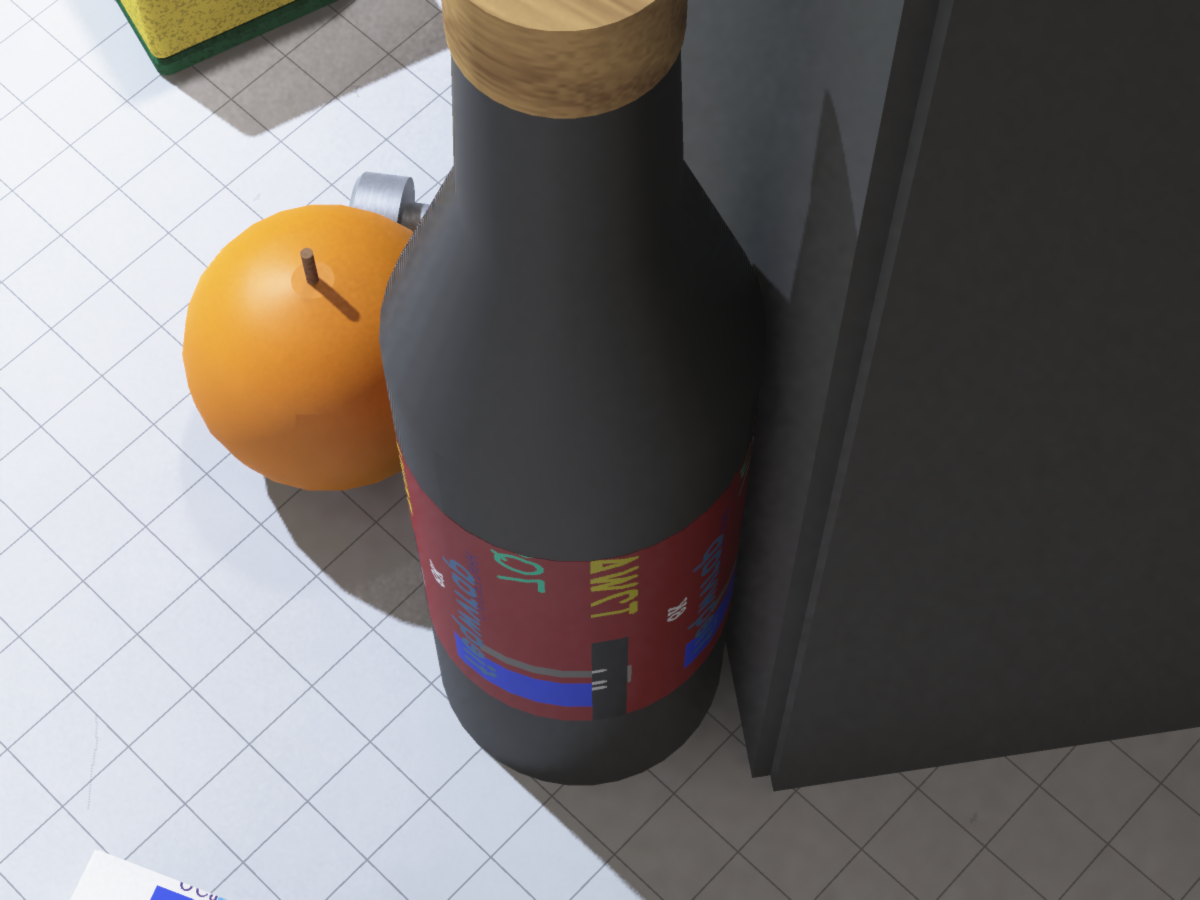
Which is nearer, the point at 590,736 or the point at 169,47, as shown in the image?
the point at 590,736

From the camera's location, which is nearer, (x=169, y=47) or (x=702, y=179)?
(x=702, y=179)

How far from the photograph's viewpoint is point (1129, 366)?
0.297m

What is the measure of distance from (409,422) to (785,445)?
0.059 meters

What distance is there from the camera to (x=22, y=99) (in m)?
0.525

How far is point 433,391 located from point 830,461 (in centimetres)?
5.9

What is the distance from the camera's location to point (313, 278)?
1.425 feet

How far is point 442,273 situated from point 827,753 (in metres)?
0.163

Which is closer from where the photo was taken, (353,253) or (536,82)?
(536,82)

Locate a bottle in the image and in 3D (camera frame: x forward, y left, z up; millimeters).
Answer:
(574, 391), at (310, 4, 8)

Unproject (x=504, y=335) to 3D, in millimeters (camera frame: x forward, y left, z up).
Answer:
(305, 13, 16)

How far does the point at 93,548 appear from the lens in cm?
47.2

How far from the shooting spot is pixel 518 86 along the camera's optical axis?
259 millimetres

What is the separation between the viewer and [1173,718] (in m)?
0.445

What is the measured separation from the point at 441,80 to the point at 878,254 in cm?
27.8

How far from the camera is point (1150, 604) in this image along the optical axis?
1.255 feet

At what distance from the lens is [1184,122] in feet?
0.800

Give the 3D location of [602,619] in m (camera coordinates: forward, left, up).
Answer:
(0.368, 0.000, -0.029)
